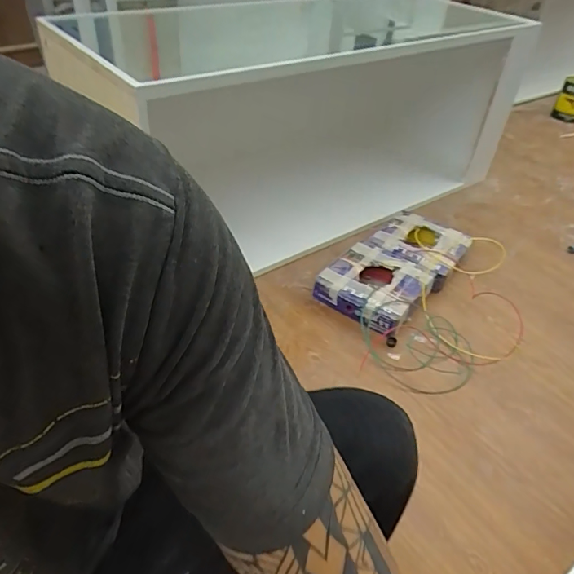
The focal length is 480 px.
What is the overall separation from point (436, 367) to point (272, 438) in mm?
1033

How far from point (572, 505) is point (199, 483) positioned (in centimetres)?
99.2

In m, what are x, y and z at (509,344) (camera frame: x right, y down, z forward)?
(0.592, 0.153, 1.267)

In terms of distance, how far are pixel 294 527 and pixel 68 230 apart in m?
0.190

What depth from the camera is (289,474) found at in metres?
0.255

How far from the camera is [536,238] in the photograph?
1673 millimetres

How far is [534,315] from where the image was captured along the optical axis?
139.1 cm

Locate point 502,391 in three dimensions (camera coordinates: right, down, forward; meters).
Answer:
(0.523, 0.254, 1.155)

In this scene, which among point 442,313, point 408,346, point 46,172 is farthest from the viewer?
point 442,313

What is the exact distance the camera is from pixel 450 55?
1.319m

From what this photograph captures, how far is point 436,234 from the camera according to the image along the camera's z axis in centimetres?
152.4

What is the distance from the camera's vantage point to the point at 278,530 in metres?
0.254

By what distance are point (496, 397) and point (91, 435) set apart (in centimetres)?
111.5

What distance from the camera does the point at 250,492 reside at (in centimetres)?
24.7

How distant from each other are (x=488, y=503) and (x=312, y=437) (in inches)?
33.79

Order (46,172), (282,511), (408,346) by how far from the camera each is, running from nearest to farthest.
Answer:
(46,172), (282,511), (408,346)

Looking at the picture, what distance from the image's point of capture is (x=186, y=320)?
0.212 metres

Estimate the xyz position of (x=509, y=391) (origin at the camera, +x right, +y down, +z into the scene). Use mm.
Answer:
(542, 254, 1158)

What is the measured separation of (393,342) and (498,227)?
64.1cm

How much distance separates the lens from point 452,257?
142.9cm

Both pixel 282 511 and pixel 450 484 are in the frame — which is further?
pixel 450 484

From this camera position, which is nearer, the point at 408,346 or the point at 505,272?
the point at 408,346

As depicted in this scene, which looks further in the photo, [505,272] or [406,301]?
[505,272]
